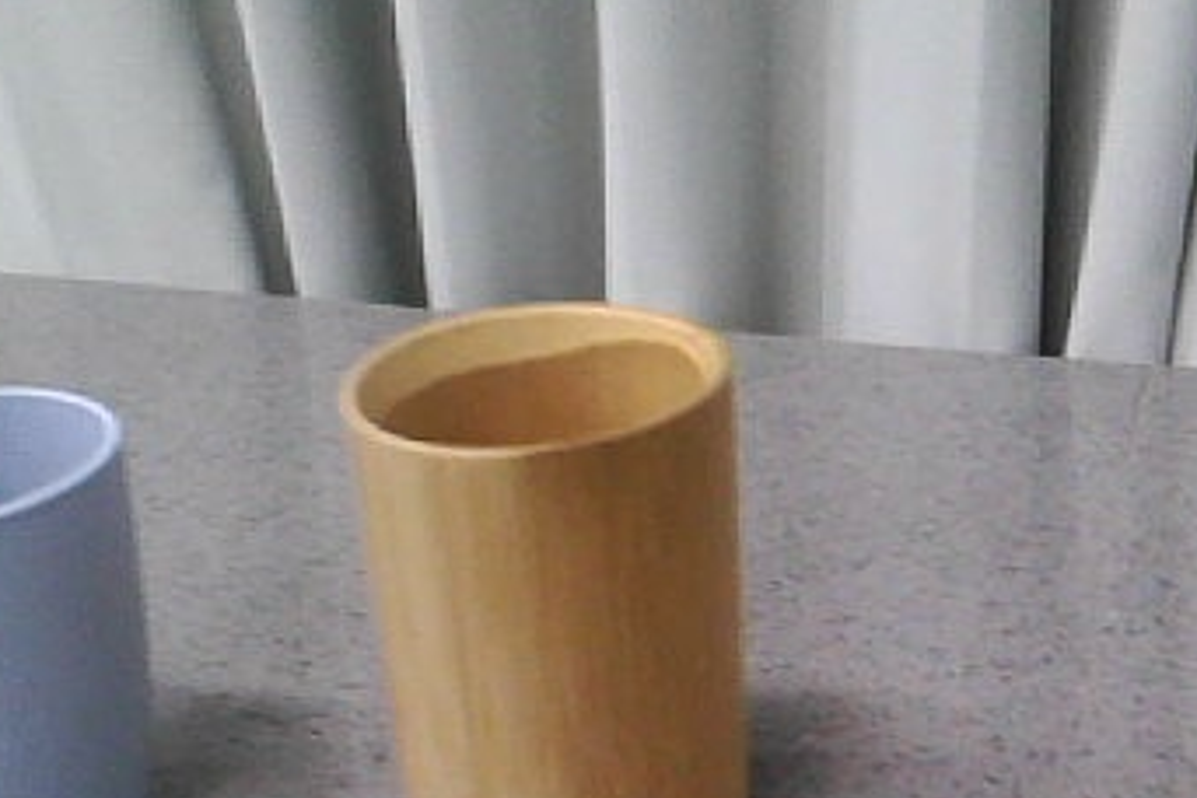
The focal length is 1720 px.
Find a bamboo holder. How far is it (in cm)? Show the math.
Pixel: (607, 526)
Endpoints: (386, 662), (739, 605)
Apparent size = √((739 − 386)² + (662 − 605)²) = 358 px
True size ≈ 7.4 cm
Depth = focal length × true size ÷ apparent size = 1720 × 7.4 ÷ 358 = 35.6 cm
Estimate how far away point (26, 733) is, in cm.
37.9
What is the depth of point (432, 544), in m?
0.332
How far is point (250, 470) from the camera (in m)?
0.612
